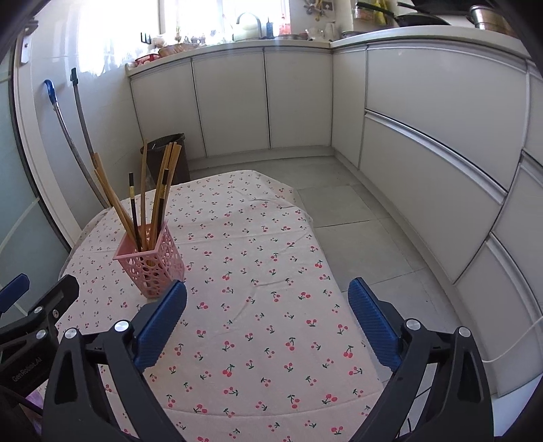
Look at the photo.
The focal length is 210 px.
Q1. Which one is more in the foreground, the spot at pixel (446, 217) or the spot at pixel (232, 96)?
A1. Looks like the spot at pixel (446, 217).

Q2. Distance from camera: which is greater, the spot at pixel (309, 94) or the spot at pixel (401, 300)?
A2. The spot at pixel (309, 94) is farther.

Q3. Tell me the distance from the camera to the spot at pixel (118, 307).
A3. Estimated at 10.8 inches.

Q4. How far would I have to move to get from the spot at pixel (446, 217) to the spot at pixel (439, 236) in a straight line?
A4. My estimate is 2.7 inches.

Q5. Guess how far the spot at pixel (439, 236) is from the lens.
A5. Estimated at 19.0 inches.

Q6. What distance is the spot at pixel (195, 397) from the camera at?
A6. Its depth is about 7.0 inches.

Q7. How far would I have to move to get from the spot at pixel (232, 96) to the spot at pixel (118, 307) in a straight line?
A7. Around 44.7 inches, point to point.

